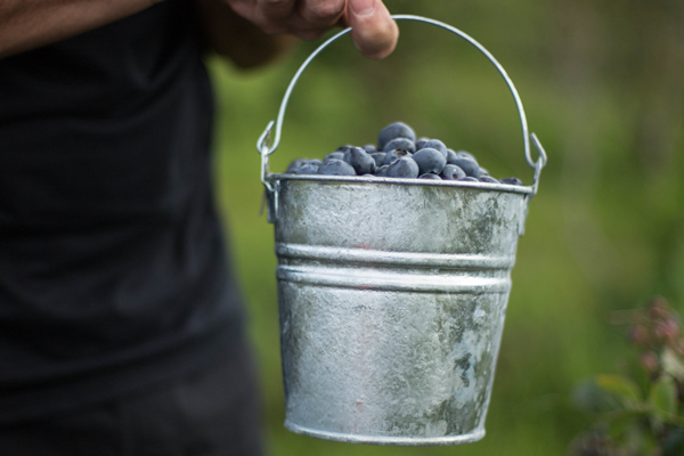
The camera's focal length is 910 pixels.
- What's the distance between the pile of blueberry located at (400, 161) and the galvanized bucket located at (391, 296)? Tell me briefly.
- Best guess: 2.5 inches.
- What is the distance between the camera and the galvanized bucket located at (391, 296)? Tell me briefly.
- Roughly 16.6 inches from the viewpoint.
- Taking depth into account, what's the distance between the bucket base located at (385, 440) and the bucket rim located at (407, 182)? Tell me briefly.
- Close to 4.7 inches.
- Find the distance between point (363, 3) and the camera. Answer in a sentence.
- That's 16.9 inches.
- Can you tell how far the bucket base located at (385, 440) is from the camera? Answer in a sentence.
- I'd say 16.6 inches.
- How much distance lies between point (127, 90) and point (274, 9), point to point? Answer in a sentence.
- I get 5.6 inches.
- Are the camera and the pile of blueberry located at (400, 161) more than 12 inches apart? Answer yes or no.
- yes
